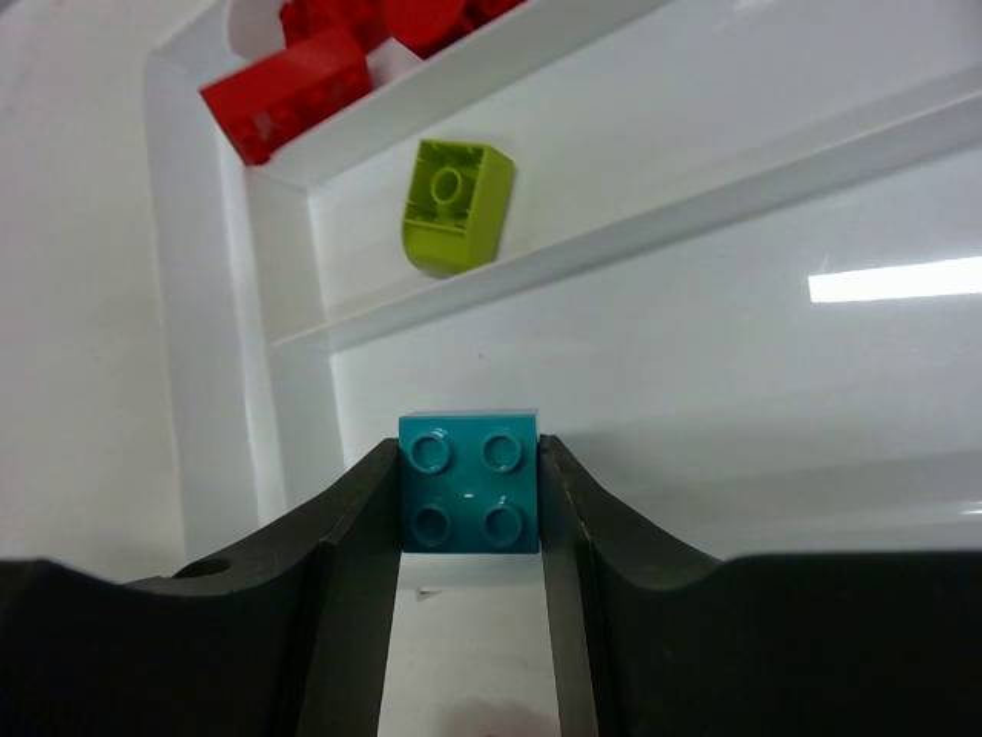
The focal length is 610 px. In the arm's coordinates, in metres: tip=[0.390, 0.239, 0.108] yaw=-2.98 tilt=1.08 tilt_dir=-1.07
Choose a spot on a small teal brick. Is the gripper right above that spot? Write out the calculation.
Small teal brick: pixel (468, 472)
Going straight down, the gripper lands at: (472, 451)
Gap right in the image ≈ 0.007 m
Gap up in the image ≈ -0.004 m
Image right, in the arm's axes = (cos(yaw), sin(yaw)) = (cos(-2.98), sin(-2.98)) = (-0.987, -0.161)
Image up, in the arm's axes = (-sin(yaw), cos(yaw)) = (0.161, -0.987)
Move = gap right × image right + gap up × image up = 0.007 × (-0.987, -0.161) + (-0.004) × (0.161, -0.987) = (-0.008, 0.003) m
New position = tip + move = (0.390, 0.239) + (-0.008, 0.003) = (0.382, 0.242) m
Length of the move = √((-0.008)² + 0.003²) = 0.009 m
Lined up (within 0.02 m)? 0.009 < 0.02, so yes
